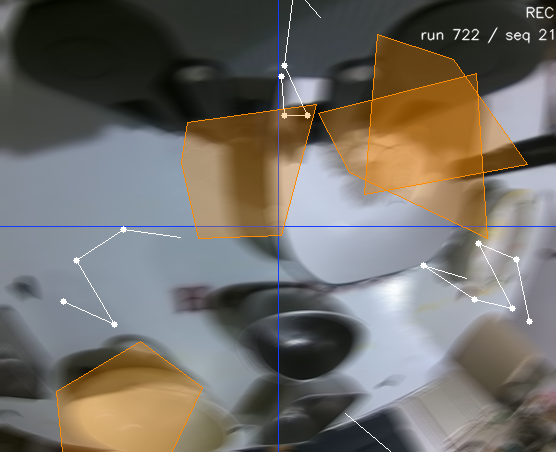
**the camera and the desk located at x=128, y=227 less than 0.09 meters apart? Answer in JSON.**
{"answer": false}

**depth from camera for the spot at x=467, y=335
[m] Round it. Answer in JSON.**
{"answer_m": 0.41}

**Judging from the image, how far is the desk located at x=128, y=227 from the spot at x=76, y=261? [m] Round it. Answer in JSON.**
{"answer_m": 0.06}

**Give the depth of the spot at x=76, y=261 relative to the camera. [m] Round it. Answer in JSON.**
{"answer_m": 0.18}

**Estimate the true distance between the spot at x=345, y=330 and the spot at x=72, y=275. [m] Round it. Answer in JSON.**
{"answer_m": 0.24}

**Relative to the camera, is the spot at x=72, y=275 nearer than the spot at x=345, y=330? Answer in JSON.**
{"answer": true}

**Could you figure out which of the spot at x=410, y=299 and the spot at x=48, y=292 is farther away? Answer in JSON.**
{"answer": "spot at x=410, y=299"}

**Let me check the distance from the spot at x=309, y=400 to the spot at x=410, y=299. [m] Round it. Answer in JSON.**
{"answer_m": 0.19}

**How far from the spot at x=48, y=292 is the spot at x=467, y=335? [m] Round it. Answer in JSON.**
{"answer_m": 0.63}

